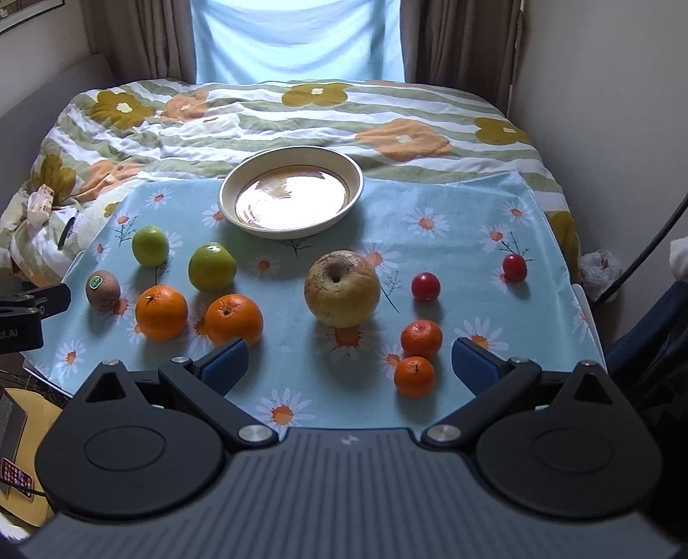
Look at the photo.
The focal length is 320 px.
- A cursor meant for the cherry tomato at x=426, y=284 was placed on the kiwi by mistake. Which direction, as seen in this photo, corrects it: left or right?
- Right
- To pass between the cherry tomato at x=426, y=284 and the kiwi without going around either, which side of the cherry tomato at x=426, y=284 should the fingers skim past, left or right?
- Left
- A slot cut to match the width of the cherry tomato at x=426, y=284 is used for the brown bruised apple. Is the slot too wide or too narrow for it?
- Too narrow
